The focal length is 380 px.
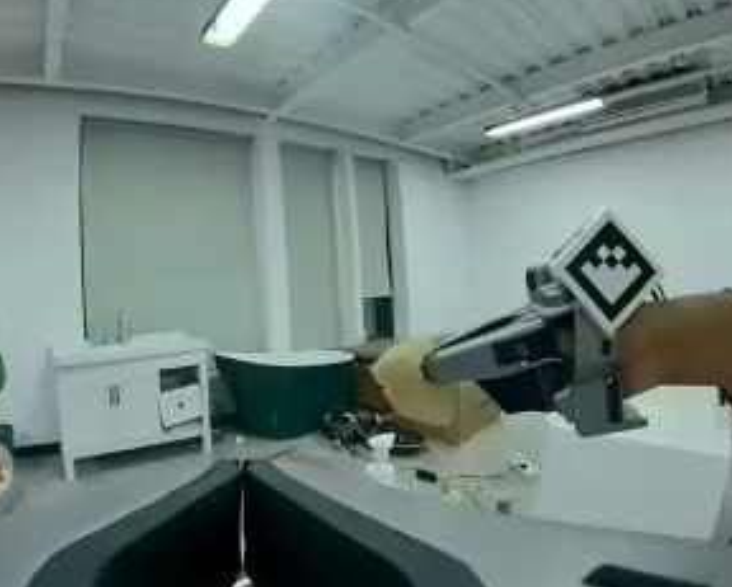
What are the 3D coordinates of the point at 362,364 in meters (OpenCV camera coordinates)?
(-0.022, 0.629, 3.455)

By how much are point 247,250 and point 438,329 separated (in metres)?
2.737

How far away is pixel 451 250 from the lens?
5.292m

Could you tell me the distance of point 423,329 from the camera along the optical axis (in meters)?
4.810

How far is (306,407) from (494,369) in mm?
2725

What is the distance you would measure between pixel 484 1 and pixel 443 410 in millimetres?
2906

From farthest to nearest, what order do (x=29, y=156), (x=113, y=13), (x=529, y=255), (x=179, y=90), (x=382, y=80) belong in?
(x=529, y=255), (x=382, y=80), (x=179, y=90), (x=29, y=156), (x=113, y=13)

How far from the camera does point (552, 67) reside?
3.224 meters

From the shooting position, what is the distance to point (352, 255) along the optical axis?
4036 mm

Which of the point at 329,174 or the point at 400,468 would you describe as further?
the point at 329,174

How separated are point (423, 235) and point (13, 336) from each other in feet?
14.379

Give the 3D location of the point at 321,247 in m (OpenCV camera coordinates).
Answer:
(-0.442, -0.468, 3.921)

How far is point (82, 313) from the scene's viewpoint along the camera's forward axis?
2.206 meters

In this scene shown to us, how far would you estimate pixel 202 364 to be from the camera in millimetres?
2404

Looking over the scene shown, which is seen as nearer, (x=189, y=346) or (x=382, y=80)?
(x=189, y=346)

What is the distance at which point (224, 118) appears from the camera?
10.004 feet

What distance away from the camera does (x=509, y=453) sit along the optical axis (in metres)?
2.628

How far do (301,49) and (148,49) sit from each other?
1.142 metres

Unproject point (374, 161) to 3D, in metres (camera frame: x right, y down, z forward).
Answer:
(0.153, -1.570, 4.541)

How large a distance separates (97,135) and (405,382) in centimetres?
311.0

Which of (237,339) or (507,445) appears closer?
(507,445)

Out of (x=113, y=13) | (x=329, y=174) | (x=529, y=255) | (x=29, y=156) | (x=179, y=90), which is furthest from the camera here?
(x=529, y=255)

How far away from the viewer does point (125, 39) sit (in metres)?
1.897
